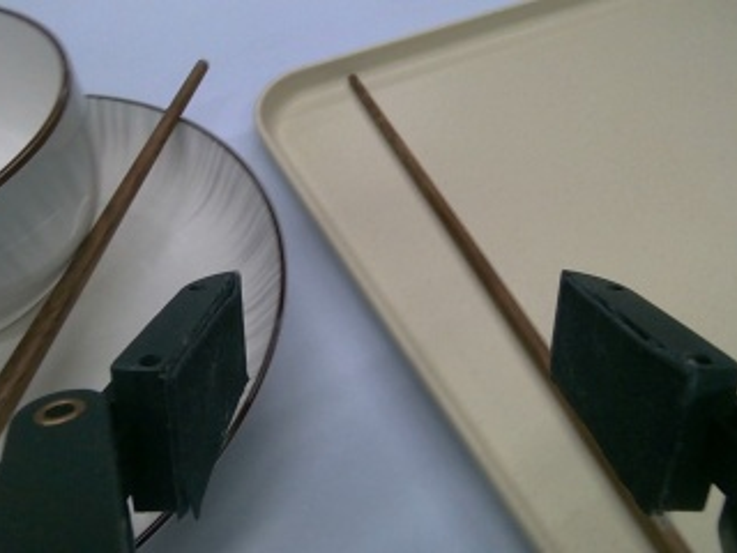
Let me know the depth of pixel x=595, y=79. Tell me briefly.

258 millimeters, roughly.

Quick one: depth of pixel x=613, y=452? Tell me briefly.

About 85 millimeters from the camera.

Find the distance between pixel x=272, y=91 and the camera. Tell me briefly.

Depth: 224 millimeters.

please estimate depth for pixel x=735, y=321
Tell me briefly.

Around 178 millimeters.

